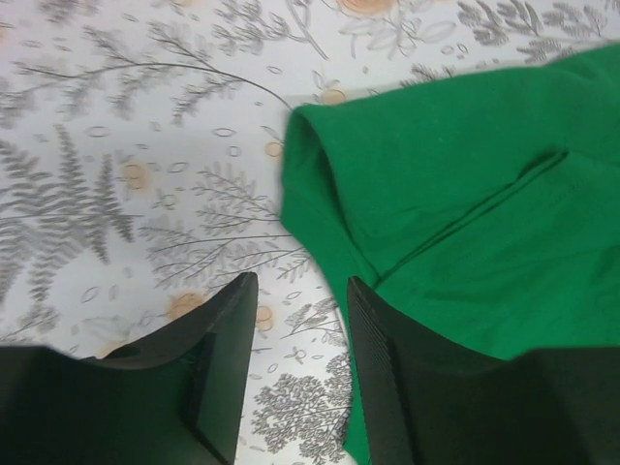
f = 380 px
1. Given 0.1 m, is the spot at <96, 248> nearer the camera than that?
no
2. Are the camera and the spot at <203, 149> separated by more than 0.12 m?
yes
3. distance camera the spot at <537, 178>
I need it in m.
0.209
